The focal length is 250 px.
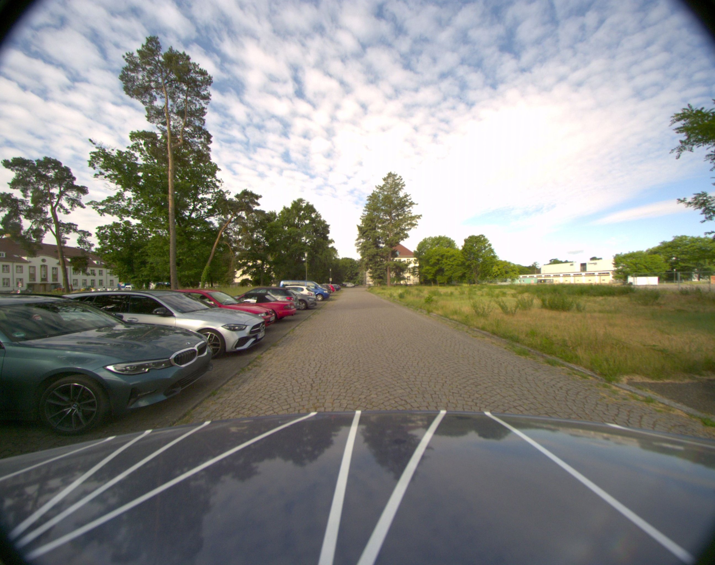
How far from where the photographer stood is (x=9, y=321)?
10.3 feet

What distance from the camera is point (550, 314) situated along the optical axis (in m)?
11.0

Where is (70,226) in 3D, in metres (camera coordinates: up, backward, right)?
(9.49, -40.69, -46.77)

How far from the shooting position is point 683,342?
5927 mm

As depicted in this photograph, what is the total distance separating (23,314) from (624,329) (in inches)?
519

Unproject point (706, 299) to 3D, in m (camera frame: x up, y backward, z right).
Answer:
(-0.67, -11.70, 16.21)

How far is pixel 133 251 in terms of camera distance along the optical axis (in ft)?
190

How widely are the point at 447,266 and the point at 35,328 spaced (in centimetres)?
6637

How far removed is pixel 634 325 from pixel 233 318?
12036 mm

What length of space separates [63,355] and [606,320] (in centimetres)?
1347

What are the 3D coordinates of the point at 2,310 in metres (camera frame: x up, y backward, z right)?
(-0.33, -3.28, -4.65)

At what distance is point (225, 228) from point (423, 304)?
42572mm

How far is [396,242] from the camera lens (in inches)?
2536

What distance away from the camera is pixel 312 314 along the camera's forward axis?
559 inches

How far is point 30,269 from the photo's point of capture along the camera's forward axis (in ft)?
246

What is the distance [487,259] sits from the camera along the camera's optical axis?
1959 inches

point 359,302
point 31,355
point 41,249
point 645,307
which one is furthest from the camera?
point 41,249

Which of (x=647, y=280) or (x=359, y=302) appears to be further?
(x=647, y=280)

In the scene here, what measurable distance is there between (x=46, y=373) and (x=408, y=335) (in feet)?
23.5

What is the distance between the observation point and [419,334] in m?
7.97

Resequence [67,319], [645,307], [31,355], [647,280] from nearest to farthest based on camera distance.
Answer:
[31,355]
[67,319]
[645,307]
[647,280]

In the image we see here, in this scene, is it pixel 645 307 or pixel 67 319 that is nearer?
pixel 67 319

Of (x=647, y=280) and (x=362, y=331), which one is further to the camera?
(x=647, y=280)
